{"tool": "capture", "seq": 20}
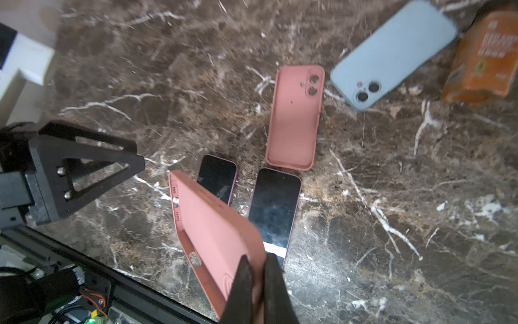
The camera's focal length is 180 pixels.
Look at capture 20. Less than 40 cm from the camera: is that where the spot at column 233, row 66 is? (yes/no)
Yes
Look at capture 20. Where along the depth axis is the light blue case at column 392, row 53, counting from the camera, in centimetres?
25.1 cm
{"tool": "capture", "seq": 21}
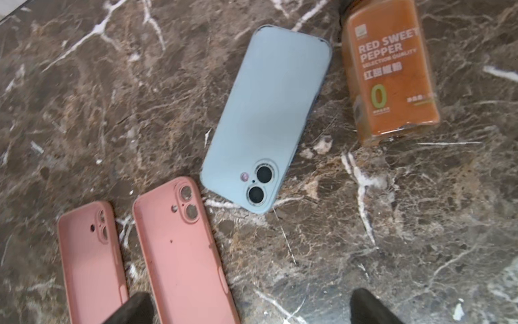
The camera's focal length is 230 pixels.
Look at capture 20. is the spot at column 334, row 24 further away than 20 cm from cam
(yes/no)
Yes
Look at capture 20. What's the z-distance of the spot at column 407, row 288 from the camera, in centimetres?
23.5 cm
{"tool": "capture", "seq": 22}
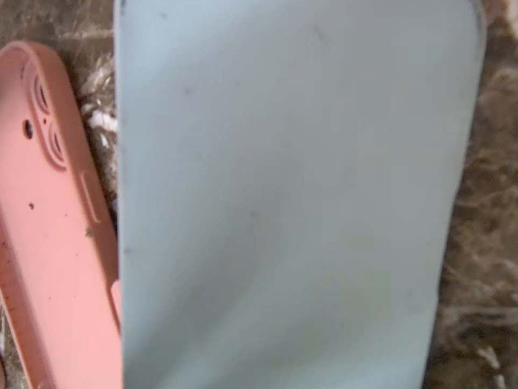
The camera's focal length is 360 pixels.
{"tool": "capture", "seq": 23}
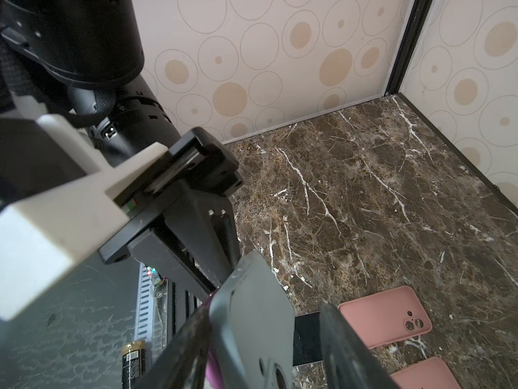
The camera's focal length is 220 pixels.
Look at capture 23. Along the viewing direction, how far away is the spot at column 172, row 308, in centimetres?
46.5 cm
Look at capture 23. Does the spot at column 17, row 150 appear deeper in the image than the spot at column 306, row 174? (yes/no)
No
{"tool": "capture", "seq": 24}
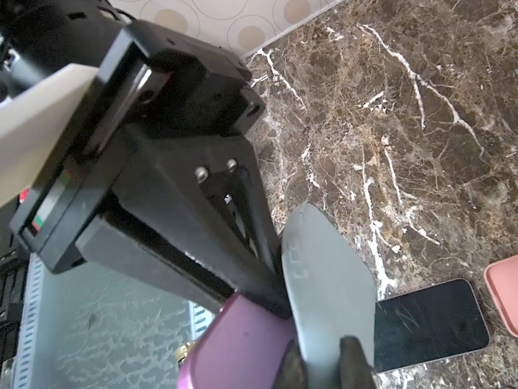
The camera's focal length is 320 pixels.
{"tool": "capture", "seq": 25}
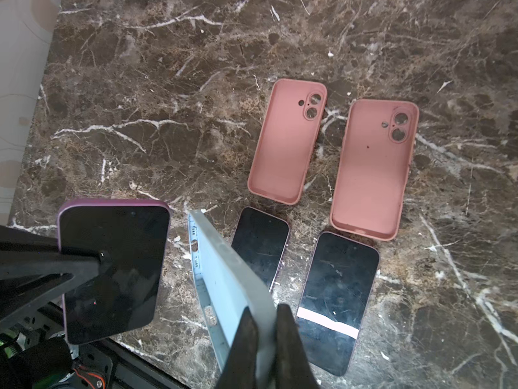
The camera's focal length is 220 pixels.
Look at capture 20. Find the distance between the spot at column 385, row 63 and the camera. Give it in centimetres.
25.2 cm
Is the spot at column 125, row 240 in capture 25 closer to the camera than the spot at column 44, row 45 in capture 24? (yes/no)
No
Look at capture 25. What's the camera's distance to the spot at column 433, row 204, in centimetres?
23.3 cm
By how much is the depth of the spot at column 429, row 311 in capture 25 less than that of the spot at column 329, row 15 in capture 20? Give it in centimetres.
5.8 cm
